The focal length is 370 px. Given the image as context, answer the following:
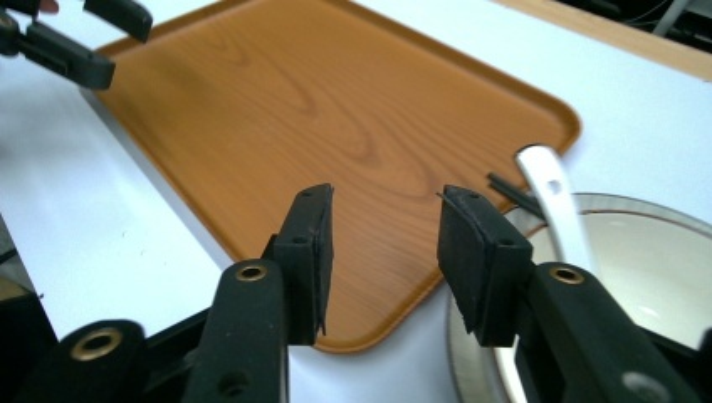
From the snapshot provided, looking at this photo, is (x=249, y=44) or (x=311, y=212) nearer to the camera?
(x=311, y=212)

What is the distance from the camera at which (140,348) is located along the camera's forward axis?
0.057 metres

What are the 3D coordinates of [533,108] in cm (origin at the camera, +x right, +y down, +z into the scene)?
(14.5, -7.6, 29.7)

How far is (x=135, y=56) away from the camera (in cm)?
35.6

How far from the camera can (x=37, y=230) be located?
0.240 m

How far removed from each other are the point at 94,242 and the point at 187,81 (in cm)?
16.8

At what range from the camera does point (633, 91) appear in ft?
1.021

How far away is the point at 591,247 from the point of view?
159mm

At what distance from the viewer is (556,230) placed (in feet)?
0.475

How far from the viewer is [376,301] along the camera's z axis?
20.4 cm

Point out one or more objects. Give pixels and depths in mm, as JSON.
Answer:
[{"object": "plate", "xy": [664, 252], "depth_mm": 153}, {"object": "white spoon", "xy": [554, 197], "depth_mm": 146}]

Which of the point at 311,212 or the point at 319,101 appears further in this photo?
the point at 319,101

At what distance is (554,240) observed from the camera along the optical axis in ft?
0.478

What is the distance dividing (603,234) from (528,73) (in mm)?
224

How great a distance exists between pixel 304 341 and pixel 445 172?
0.201 m

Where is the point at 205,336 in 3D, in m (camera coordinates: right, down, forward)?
(-0.023, 0.020, 0.055)

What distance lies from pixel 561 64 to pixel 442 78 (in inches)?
4.57

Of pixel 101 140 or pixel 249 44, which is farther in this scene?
pixel 249 44
